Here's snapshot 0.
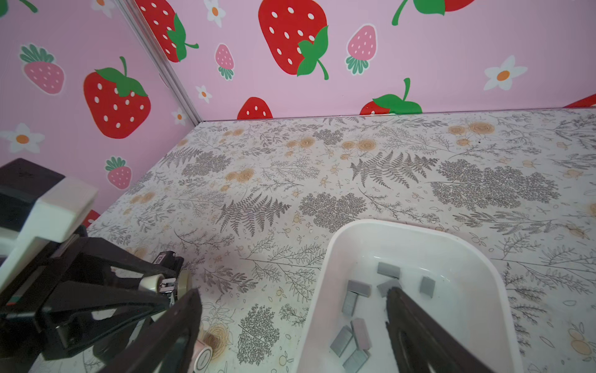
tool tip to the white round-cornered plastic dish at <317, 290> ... 5.7 inches.
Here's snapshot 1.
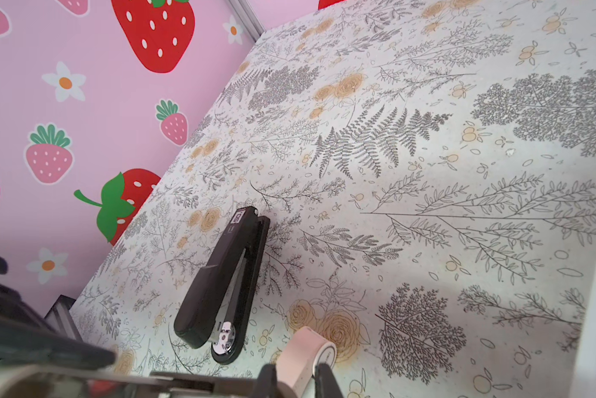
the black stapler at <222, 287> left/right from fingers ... 2.6 inches to the left.
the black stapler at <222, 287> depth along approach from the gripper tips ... 6.2 inches.
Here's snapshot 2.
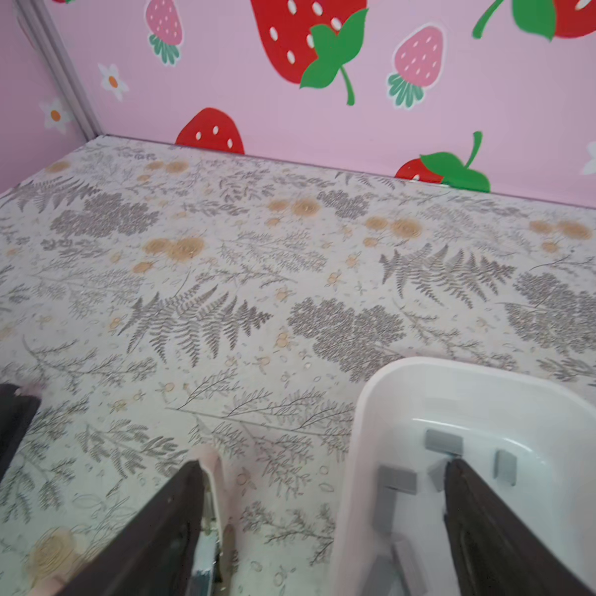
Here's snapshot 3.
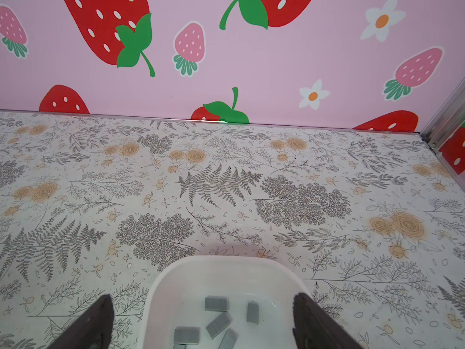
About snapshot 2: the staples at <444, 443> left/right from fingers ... 3.8 inches to the right.
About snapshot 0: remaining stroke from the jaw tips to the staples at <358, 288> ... 4.7 inches.
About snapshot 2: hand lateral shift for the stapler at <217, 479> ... 2.4 inches to the left.
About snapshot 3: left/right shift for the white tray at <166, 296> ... 1.5 inches to the left.
